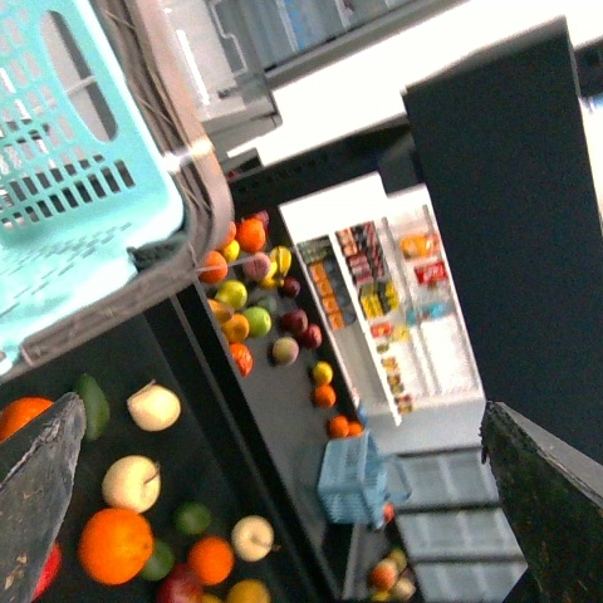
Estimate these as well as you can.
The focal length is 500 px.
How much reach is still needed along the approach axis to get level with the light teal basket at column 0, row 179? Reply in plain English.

Only counting the approach direction, the light teal basket at column 0, row 179 is forward of the fingertip plane by 14.4 inches.

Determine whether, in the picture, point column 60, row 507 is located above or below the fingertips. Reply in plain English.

In the picture, point column 60, row 507 is below the fingertips.

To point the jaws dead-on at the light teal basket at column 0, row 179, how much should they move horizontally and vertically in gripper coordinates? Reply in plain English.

Aligning the claw with the light teal basket at column 0, row 179 in gripper coordinates takes 8.5 inches left and 2.1 inches down.

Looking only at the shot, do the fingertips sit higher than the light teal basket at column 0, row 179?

No.

